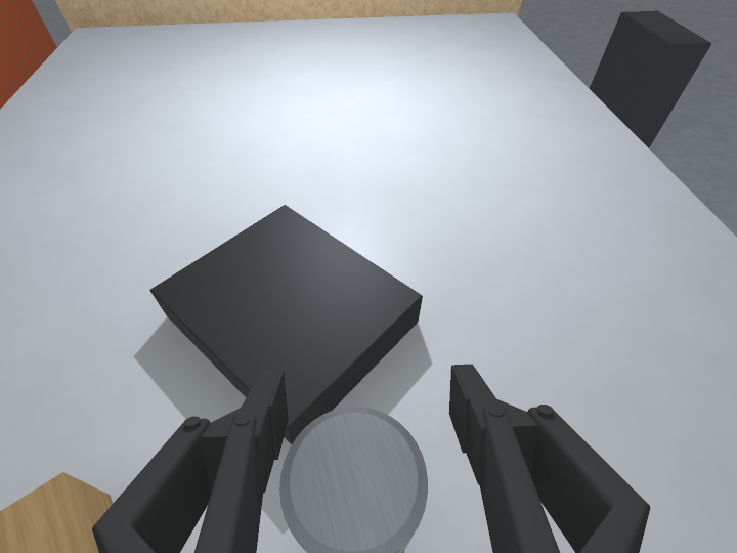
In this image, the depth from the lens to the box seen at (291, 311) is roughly 305 millimetres.
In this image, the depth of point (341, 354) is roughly 282 millimetres.
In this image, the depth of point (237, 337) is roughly 290 millimetres.
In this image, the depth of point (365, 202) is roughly 446 millimetres.
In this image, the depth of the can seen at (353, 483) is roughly 142 millimetres.
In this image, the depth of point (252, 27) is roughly 777 millimetres.
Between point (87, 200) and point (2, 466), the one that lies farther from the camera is point (87, 200).
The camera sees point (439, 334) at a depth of 338 millimetres.
